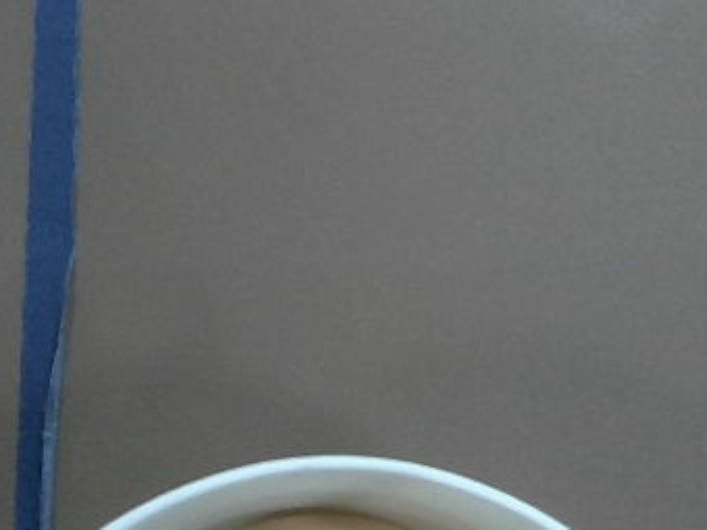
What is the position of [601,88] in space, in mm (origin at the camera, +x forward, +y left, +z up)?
(218, -55, 39)

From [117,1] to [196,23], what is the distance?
1.8 cm

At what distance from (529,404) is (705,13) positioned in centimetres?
10.1

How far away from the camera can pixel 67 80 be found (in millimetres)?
203

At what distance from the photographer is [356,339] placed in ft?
0.65

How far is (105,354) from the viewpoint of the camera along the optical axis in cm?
19.1

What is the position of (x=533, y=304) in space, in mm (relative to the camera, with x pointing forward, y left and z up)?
(205, -37, -8)

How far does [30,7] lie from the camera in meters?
0.21

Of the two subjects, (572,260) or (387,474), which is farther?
(572,260)

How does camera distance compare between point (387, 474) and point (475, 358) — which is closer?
point (387, 474)

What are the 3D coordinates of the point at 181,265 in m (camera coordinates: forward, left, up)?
(0.197, 0.035, 0.000)

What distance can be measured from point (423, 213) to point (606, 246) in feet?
0.13

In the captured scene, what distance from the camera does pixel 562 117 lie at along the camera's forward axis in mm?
216

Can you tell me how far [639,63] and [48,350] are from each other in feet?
0.47

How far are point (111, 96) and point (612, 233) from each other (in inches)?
4.37

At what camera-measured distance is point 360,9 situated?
21.5 centimetres

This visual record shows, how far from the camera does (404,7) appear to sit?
0.22 metres

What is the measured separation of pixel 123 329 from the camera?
19.3 centimetres

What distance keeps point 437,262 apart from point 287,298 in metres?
0.03

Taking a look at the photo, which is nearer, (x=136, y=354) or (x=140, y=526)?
(x=140, y=526)

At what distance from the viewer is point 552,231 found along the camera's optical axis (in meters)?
0.21
